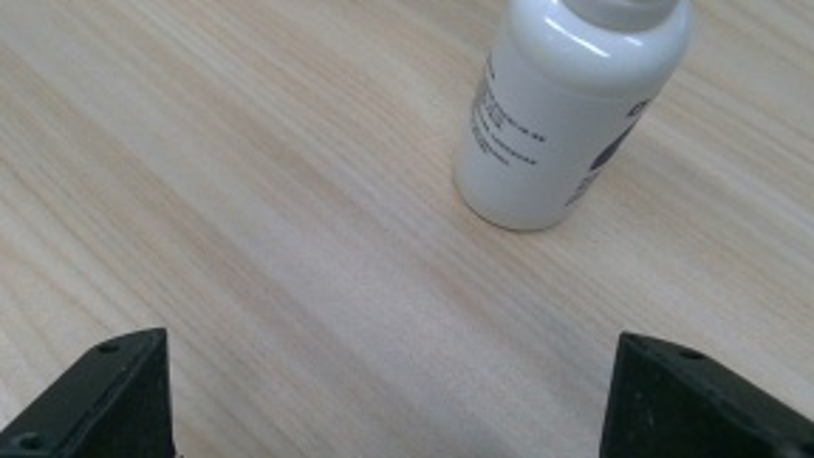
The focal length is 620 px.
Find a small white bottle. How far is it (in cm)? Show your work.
Pixel: (572, 100)
Edges: (487, 63), (638, 119)
Size in the image = √((638 − 487)² + (119 − 63)²) = 161 px
Physical size ≈ 2.9 cm
Distance from the camera = focal length × physical size ÷ size in the image = 620 × 2.9 ÷ 161 = 11.2 cm
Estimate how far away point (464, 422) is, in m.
0.127
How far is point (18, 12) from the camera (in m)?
0.165
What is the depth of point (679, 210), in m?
0.148
